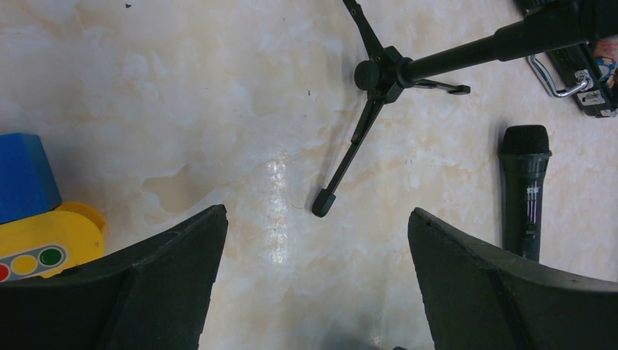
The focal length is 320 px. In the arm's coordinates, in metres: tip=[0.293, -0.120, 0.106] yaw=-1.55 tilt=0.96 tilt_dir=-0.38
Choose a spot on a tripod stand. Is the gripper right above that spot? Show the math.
Tripod stand: at (559, 25)
Where the gripper would land: (251, 199)
Offset right in the picture ≈ 0.096 m
Offset up in the picture ≈ 0.088 m
Picture right, in the arm's axes = (cos(yaw), sin(yaw)) = (cos(-1.55), sin(-1.55)) = (0.021, -1.000)
Picture up, in the arm's axes = (-sin(yaw), cos(yaw)) = (1.000, 0.021)
Move = offset right × picture right + offset up × picture up = 0.096 × (0.021, -1.000) + 0.088 × (1.000, 0.021) = (0.090, -0.094) m
Target = tip + move = (0.293, -0.120) + (0.090, -0.094) = (0.383, -0.214) m
Distance to move = √(0.090² + (-0.094)²) = 0.130 m
Lined up (within 0.02 m)? 0.130 ≥ 0.02, so no
